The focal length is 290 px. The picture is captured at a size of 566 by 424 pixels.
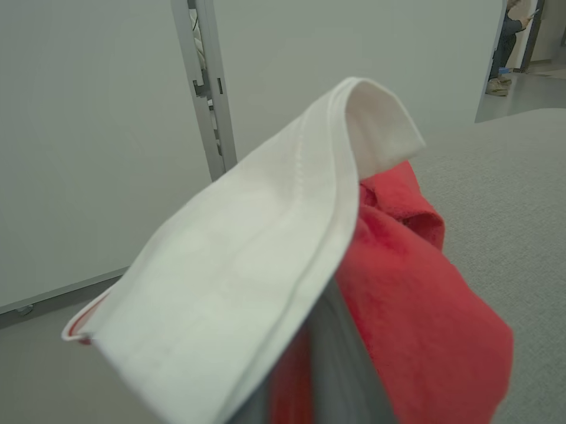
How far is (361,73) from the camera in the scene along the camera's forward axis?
0.802 metres

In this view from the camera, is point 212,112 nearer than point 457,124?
Yes

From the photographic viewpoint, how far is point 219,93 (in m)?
0.683

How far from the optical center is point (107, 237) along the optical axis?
0.724 meters

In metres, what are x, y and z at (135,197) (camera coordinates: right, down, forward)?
(-0.364, -0.036, 0.709)

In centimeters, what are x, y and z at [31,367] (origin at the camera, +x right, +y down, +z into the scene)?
(-55.1, 34.1, 60.8)

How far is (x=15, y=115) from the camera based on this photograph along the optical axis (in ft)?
1.768

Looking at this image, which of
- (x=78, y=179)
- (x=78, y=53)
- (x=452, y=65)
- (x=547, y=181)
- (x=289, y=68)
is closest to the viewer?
(x=547, y=181)

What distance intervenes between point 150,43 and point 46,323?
2.355 ft

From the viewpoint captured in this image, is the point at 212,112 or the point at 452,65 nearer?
the point at 212,112

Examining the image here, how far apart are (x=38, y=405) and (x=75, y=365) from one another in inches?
3.48

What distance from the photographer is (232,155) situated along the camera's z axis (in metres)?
0.766

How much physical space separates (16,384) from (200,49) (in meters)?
0.816

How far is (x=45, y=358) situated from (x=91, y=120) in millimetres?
540

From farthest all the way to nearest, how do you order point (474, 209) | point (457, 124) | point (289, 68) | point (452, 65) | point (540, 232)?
point (457, 124) > point (452, 65) > point (289, 68) > point (474, 209) > point (540, 232)

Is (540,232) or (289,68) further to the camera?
(289,68)

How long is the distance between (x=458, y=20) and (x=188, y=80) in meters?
0.822

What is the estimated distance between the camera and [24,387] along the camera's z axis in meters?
0.570

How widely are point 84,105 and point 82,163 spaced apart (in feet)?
0.412

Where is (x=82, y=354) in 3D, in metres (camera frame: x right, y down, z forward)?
(-0.447, 0.319, 0.630)

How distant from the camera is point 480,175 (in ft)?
1.481

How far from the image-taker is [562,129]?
631 mm

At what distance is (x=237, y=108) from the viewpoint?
0.716 m
